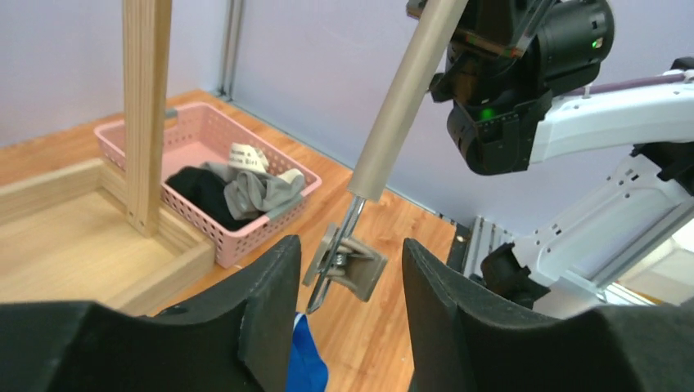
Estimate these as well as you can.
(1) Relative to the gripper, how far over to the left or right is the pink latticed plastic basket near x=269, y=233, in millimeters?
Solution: Left 134 mm.
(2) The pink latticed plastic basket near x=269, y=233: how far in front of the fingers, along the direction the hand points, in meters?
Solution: 0.234 m.
